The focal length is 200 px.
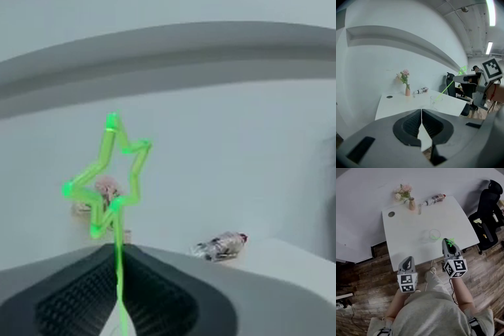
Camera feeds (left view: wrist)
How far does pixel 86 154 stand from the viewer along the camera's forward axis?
2.111ft

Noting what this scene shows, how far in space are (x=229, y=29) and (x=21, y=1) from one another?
82.3 centimetres

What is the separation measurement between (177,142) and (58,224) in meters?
0.510

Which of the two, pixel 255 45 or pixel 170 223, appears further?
pixel 255 45

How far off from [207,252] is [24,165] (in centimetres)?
69.5

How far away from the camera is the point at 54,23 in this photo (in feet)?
1.647

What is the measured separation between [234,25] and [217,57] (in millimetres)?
147

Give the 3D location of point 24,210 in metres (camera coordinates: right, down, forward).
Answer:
(-0.517, 0.171, 0.601)

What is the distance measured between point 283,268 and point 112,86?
0.779 meters

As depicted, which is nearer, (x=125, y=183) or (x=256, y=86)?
(x=125, y=183)

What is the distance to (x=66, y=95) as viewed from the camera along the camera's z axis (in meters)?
0.649

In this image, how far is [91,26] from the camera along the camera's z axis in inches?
20.34

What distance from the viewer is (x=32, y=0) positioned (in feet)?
1.626

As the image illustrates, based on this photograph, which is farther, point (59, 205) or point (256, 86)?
point (256, 86)

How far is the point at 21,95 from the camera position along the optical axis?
625 mm

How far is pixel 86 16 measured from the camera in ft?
1.697

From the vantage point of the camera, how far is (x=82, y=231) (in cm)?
62.4

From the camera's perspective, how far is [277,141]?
731 mm

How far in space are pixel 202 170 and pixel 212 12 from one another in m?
0.538

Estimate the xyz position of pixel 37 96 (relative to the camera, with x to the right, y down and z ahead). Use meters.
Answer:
(-0.505, -0.282, 0.634)

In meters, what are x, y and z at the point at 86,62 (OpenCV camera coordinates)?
(-0.296, -0.402, 0.640)
